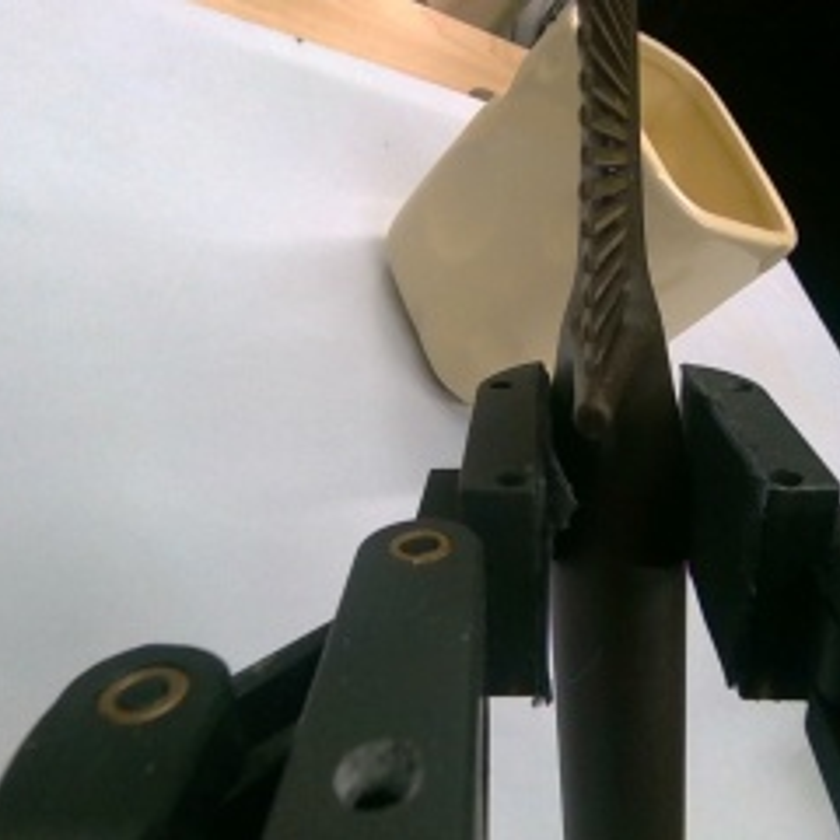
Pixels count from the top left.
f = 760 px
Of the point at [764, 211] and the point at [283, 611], the point at [764, 211] is higher.
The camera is 18.2 cm above the table.
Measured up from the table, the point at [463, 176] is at 5.5 cm.
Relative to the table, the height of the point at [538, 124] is 8.7 cm.
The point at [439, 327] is 1.9 cm above the table.
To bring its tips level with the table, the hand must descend 11.8 cm.
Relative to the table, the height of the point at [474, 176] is 5.9 cm.
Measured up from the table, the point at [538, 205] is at 7.5 cm.
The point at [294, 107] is 0.0 cm above the table.
